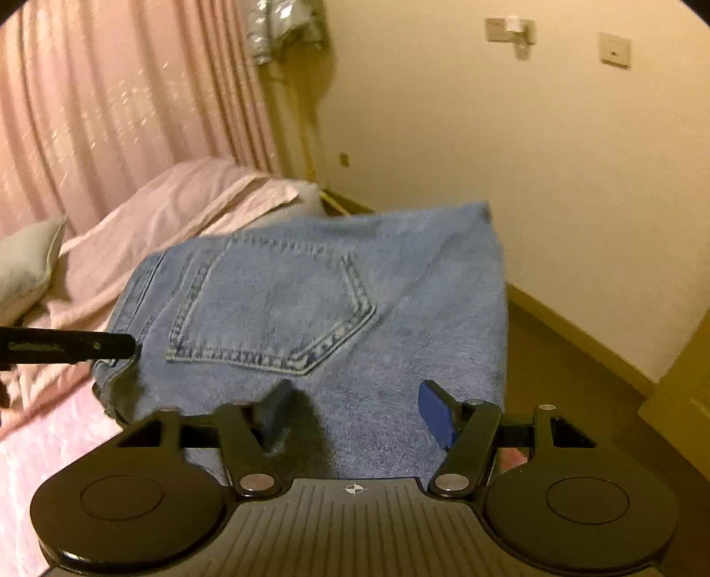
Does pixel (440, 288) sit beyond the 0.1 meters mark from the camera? yes
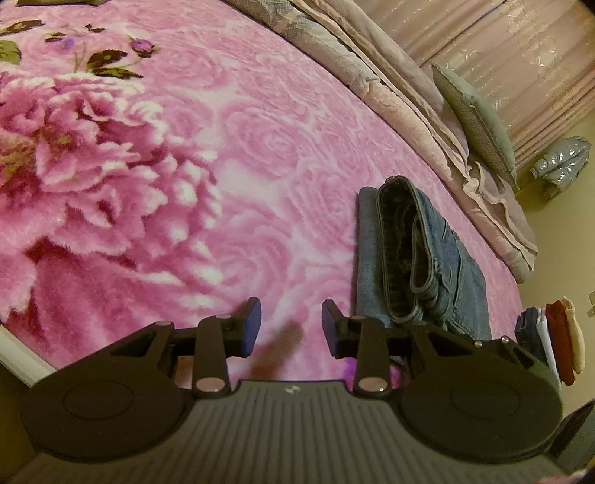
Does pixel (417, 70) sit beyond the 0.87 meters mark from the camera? no
